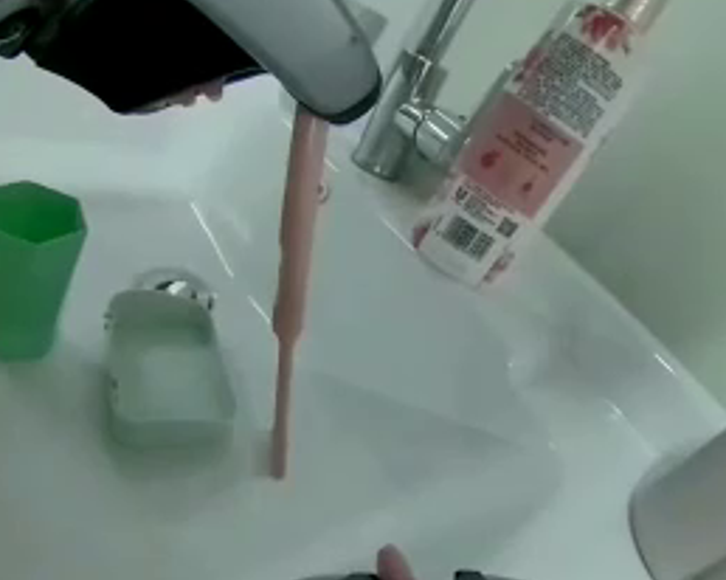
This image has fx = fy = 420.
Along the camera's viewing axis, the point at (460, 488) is 0.230 m out.
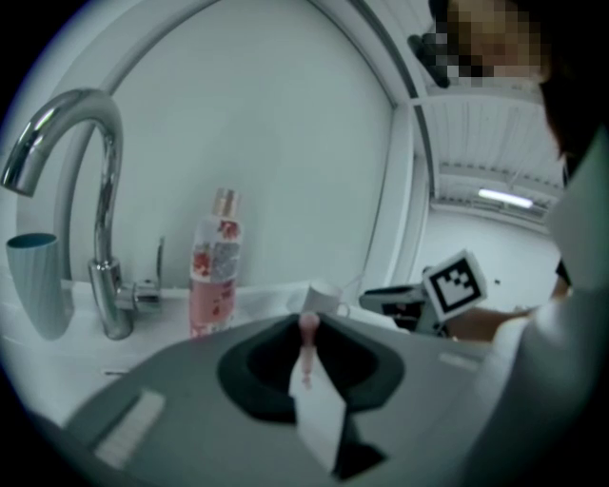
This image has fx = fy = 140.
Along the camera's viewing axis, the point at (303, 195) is 0.496 m out.
